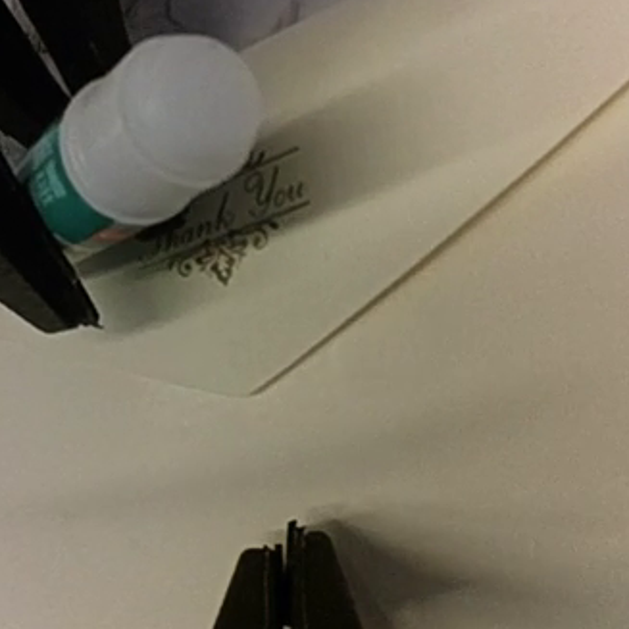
Q1. Could you tell me the width of the glue tube at (158, 129)?
A1. around 17 mm

Q2. Depth estimate for the envelope at (549, 341), please.
A2. around 85 mm

Q3. please estimate depth for the glue tube at (158, 129)
A3. around 66 mm

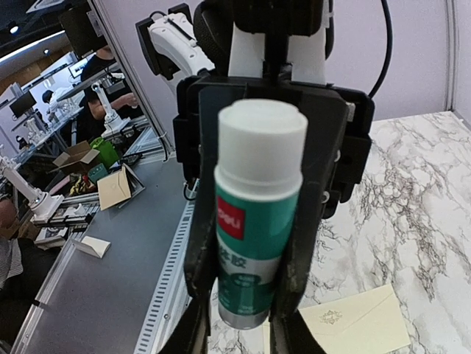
Q4. Depth estimate for the glue tube at (262, 132), please.
A4. around 43 mm

Q5. please estimate depth for the envelope at (362, 324)
A5. around 301 mm

